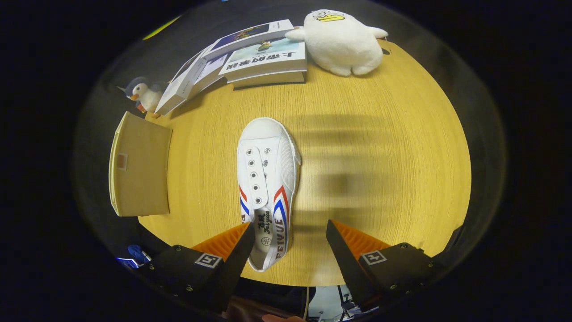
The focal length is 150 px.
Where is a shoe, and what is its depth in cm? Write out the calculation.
Pixel: (269, 161)
Endpoints: (239, 195), (294, 194)
Apparent size = √((294 − 239)² + (195 − 194)²) = 55 px
Actual size ≈ 7.2 cm
Distance from the camera = focal length × actual size ÷ apparent size = 150 × 7.2 ÷ 55 = 19.6 cm
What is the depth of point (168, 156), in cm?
30.8
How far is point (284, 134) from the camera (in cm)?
19.1
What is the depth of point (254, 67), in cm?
19.7
